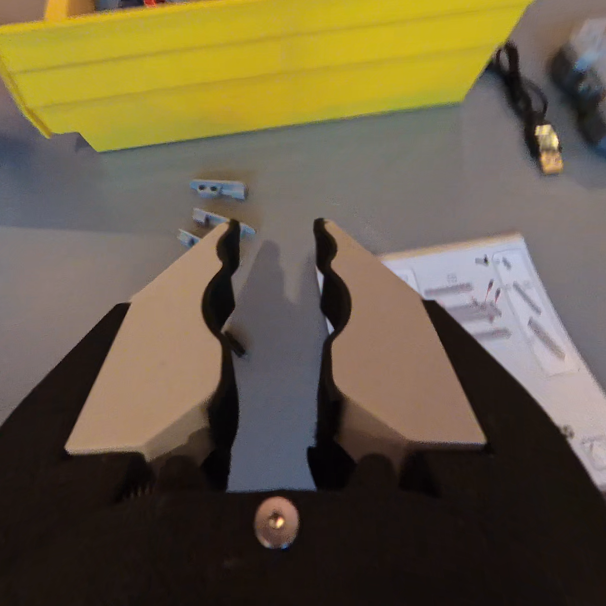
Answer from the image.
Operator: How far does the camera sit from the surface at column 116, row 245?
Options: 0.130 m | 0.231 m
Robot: 0.231 m
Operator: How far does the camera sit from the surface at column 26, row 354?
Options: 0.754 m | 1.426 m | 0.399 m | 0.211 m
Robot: 0.211 m
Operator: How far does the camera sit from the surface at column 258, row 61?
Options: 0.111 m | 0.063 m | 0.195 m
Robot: 0.195 m
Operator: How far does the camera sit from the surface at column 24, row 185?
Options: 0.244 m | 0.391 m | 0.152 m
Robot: 0.244 m
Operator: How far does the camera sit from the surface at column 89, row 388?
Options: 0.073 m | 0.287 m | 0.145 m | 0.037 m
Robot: 0.073 m
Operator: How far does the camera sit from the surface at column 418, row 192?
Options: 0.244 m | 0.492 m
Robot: 0.244 m
